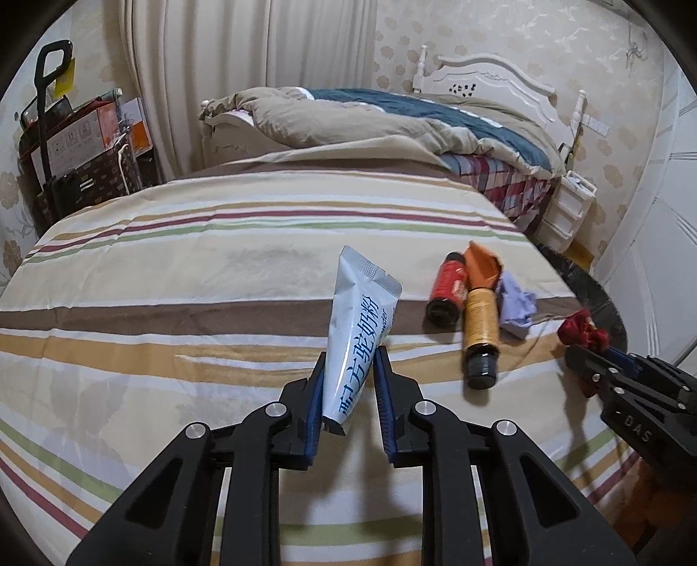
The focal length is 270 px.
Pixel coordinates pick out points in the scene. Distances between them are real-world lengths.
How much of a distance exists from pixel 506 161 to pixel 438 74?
75.99 inches

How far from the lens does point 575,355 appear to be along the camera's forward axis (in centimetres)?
13.9

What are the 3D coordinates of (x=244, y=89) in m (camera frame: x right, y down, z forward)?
(-0.739, -1.424, 1.362)

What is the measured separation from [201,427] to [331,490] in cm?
7.5

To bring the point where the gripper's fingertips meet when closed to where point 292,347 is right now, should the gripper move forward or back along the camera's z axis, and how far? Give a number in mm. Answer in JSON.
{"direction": "forward", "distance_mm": 25}

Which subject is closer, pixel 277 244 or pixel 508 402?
pixel 508 402

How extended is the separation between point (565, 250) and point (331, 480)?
2.153 meters

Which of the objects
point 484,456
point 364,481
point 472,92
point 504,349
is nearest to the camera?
point 484,456

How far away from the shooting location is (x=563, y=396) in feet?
0.450

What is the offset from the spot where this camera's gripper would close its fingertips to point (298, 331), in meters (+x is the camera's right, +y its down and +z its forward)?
(-0.032, -0.010, 0.034)

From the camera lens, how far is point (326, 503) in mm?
96

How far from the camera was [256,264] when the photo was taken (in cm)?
20.3

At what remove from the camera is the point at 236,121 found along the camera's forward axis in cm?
73.5

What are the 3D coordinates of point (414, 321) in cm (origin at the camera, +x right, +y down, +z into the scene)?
(4.4, 1.9, 17.8)

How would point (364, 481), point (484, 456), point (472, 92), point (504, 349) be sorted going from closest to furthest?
1. point (484, 456)
2. point (364, 481)
3. point (504, 349)
4. point (472, 92)

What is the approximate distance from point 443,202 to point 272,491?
1.111ft

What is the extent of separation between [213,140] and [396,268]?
1.537m

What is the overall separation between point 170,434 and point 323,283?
14.6 cm

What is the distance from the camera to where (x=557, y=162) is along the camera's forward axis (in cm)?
116.5

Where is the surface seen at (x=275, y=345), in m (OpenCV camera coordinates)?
(-0.045, 0.032, 0.155)

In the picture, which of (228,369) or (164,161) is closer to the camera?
(228,369)

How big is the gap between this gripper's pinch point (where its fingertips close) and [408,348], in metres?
0.049

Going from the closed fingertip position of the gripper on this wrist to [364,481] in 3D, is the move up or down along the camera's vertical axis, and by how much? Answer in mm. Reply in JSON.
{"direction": "down", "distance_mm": 56}

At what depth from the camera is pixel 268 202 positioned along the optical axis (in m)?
0.274

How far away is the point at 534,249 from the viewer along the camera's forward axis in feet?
0.877

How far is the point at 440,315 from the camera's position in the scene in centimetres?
16.8

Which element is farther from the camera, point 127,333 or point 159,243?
point 159,243
